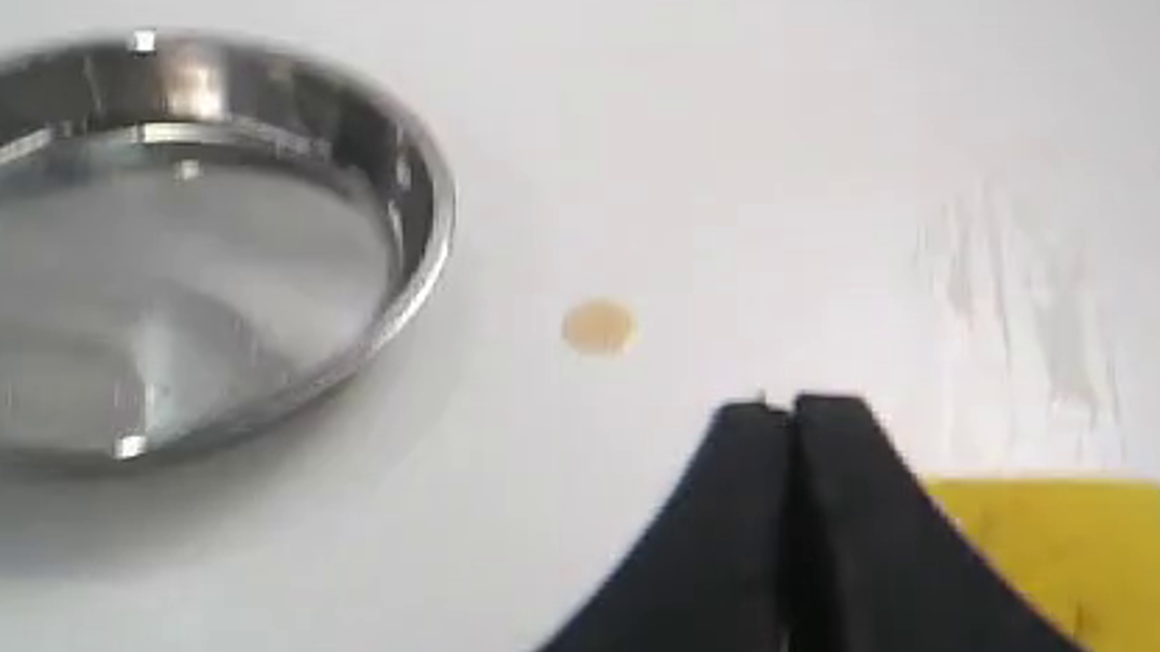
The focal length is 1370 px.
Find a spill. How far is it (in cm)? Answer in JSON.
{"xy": [599, 323], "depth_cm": 54.6}
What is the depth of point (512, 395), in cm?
51.3
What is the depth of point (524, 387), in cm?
51.6
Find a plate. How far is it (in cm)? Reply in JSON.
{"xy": [409, 180], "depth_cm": 55.7}
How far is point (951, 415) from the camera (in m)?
0.534
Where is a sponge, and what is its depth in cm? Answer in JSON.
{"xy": [1133, 586], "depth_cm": 40.8}
